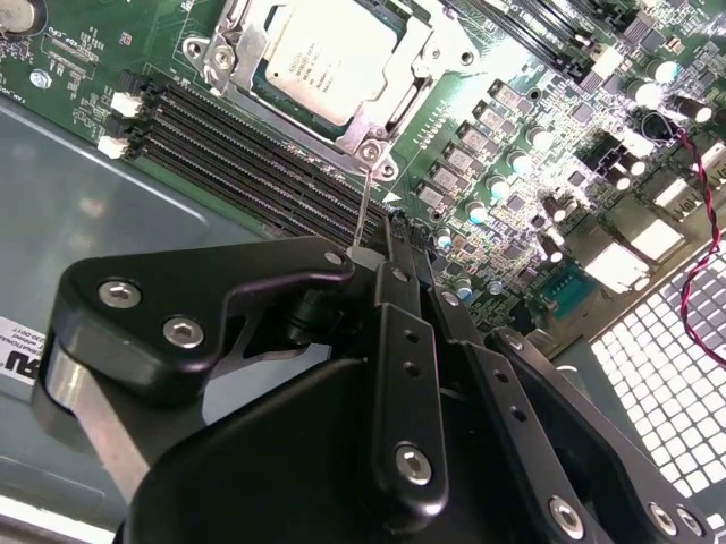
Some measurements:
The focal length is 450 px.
Give me the depth of the cover near (285,111). I need it in centimetres. Digits only.
19.0
please estimate depth for the spot at (524,251)
I need it in centimetres. Digits only.
22.2
Where along the depth axis is the cpu near (319,62), counting from the camera? I need it in centimetres. Digits only.
17.3
please estimate depth for the spot at (625,441)
I need it in centimetres. Digits only.
9.8
Between the cpu near (319,62) and the cover near (285,111), what's the distance? I need it in centimetres. Digits only.
2.6
What's the camera-distance offset of the spot at (199,132) beyond the spot at (220,436)? I need it in centimetres. Digits only.
13.1
distance camera the spot at (377,455)
I need it in centimetres. Digits only.
6.4
